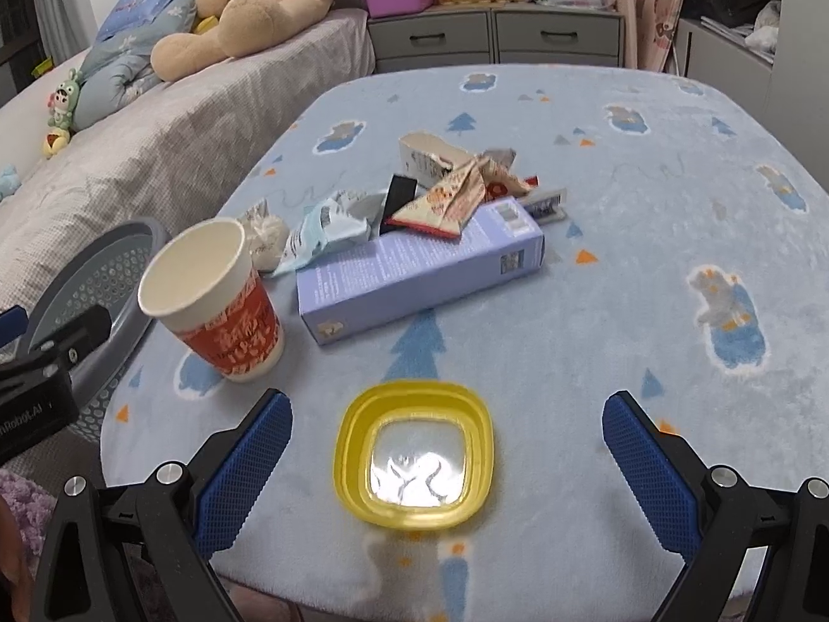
Query: distance camera the table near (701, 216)
Result: 0.271 meters.
Query: Depth estimate for the purple box, please.
Result: 0.217 meters.
Query: Along its longest axis, how long is the purple box?
Result: 0.150 meters.
Query: Could you tell me the width of the purple box?
Result: 0.050 meters.
Query: distance the yellow-rimmed lid near (415, 453) and the table
Result: 0.282 meters.
Query: What's the distance from my viewpoint to the yellow-rimmed lid?
Result: 0.175 meters.
